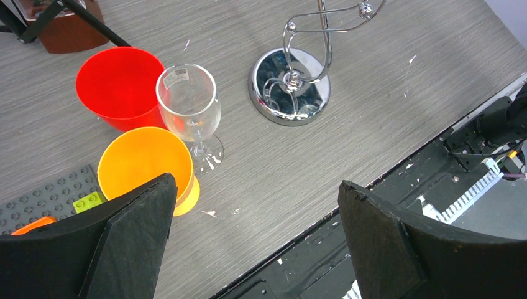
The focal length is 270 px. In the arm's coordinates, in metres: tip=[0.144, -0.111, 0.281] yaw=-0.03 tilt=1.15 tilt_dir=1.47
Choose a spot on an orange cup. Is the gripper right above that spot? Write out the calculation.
Orange cup: at (147, 152)
Spot straight below the gripper: (231, 211)
Gap right in the picture ≈ -0.099 m
Gap up in the picture ≈ 0.053 m
Picture right, in the arm's axes = (cos(yaw), sin(yaw)) = (cos(-0.03), sin(-0.03)) = (1.000, -0.030)
Picture up, in the arm's axes = (-sin(yaw), cos(yaw)) = (0.030, 1.000)
Move = gap right · picture right + gap up · picture up = -0.099 · (1.000, -0.030) + 0.053 · (0.030, 1.000) = (-0.097, 0.056) m
New position = tip + move = (0.144, -0.111) + (-0.097, 0.056) = (0.047, -0.055) m
Length of the move = √((-0.097)² + 0.056²) = 0.112 m
Lined up (within 0.02 m)? 0.112 ≥ 0.02, so no
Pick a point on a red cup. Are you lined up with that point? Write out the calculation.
Red cup: at (117, 75)
Spot straight below the gripper: (231, 211)
Gap right in the picture ≈ -0.140 m
Gap up in the picture ≈ 0.141 m
Picture right, in the arm's axes = (cos(yaw), sin(yaw)) = (cos(-0.03), sin(-0.03)) = (1.000, -0.030)
Picture up, in the arm's axes = (-sin(yaw), cos(yaw)) = (0.030, 1.000)
Move = gap right · picture right + gap up · picture up = -0.140 · (1.000, -0.030) + 0.141 · (0.030, 1.000) = (-0.136, 0.145) m
New position = tip + move = (0.144, -0.111) + (-0.136, 0.145) = (0.008, 0.034) m
Length of the move = √((-0.136)² + 0.145²) = 0.199 m
Lined up (within 0.02 m)? 0.199 ≥ 0.02, so no
